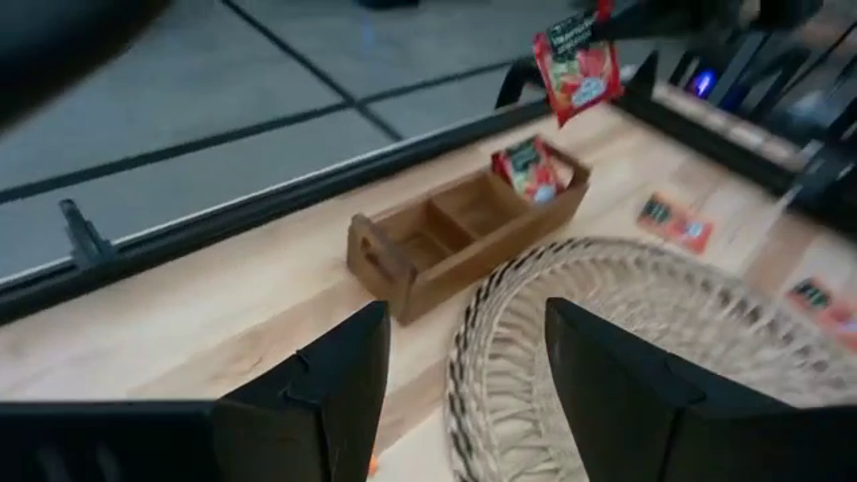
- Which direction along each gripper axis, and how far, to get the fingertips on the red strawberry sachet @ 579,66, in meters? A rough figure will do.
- 0.11 metres to the right, then 0.07 metres up, then 0.27 metres forward
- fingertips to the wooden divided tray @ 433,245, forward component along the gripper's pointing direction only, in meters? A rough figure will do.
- 0.28 metres
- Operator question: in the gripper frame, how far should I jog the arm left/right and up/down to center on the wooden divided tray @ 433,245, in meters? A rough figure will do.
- 0.01 metres to the left, then 0.08 metres down
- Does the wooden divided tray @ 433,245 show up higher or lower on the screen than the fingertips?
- higher
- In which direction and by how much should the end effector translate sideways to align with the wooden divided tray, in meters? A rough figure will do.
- 0.01 metres to the left
